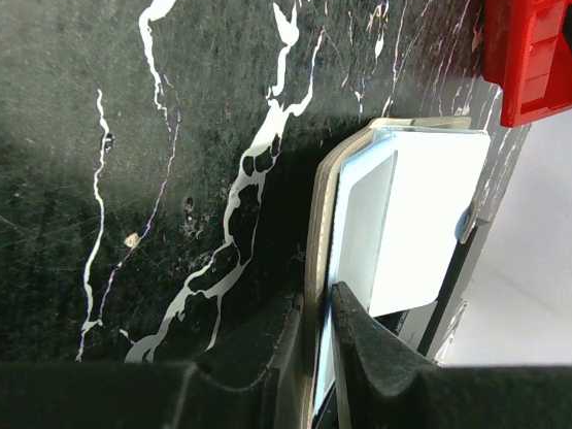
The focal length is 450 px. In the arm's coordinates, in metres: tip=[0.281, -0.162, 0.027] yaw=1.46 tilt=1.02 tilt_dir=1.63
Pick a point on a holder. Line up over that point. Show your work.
Holder: pixel (410, 210)
Where the gripper would land: (276, 269)
Error right in the picture ≈ 0.070 m
Error up in the picture ≈ -0.011 m (as if seen from straight overhead; perspective puts the point's pixel above the landing spot)
Picture right, in the arm's axes = (cos(yaw), sin(yaw)) = (cos(1.46), sin(1.46)) = (0.111, 0.994)
Picture up, in the arm's axes = (-sin(yaw), cos(yaw)) = (-0.994, 0.111)
Move = error right · picture right + error up · picture up = 0.070 · (0.111, 0.994) + (-0.011) · (-0.994, 0.111) = (0.019, 0.068) m
New position = tip + move = (0.281, -0.162) + (0.019, 0.068) = (0.300, -0.094) m
Distance to move = √(0.019² + 0.068²) = 0.071 m
Lined up before the move (within 0.02 m)? 0.071 ≥ 0.02, so no
